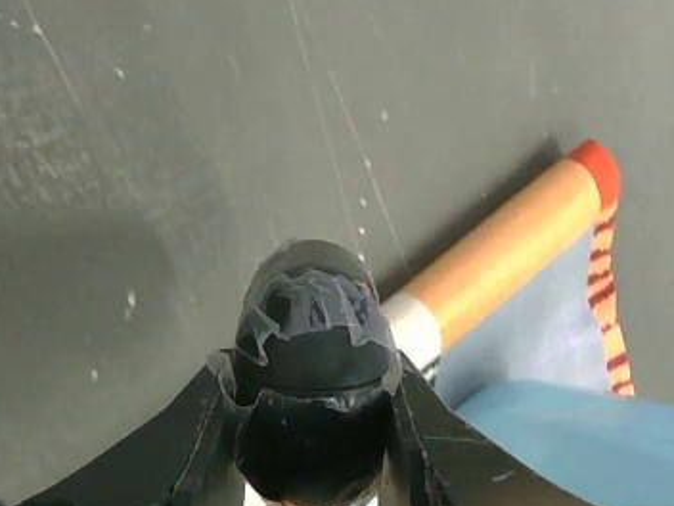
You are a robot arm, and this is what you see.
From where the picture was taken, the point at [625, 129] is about 13 inches away.
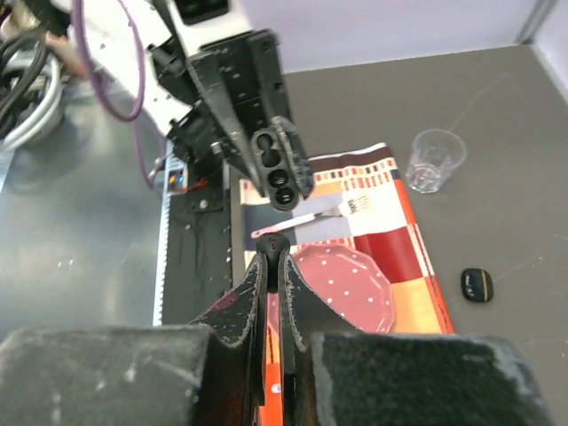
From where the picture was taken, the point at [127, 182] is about 27 inches away.
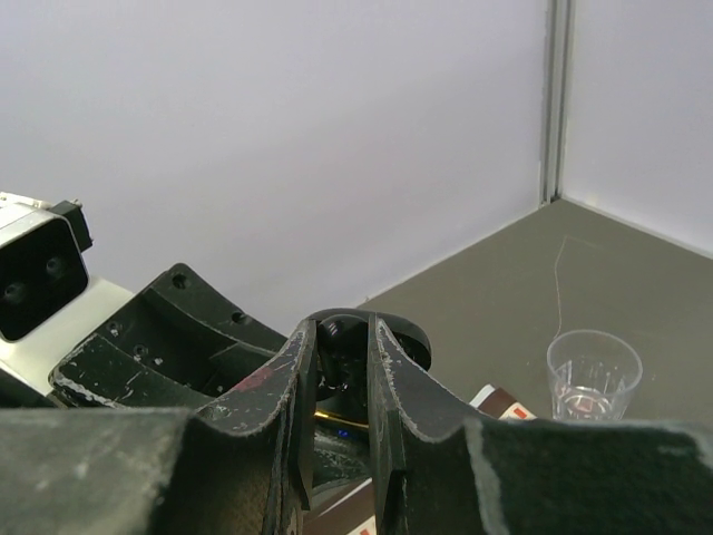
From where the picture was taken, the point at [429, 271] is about 29 inches away.
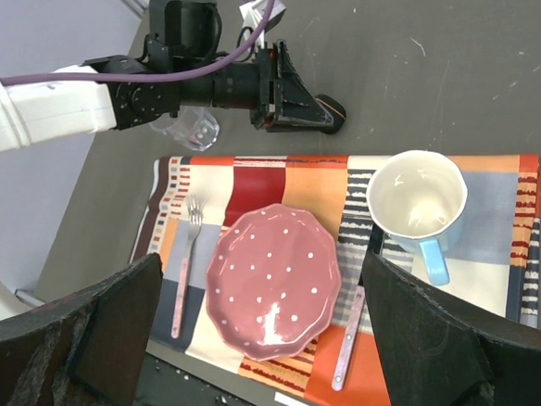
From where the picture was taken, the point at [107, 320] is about 4 inches away.
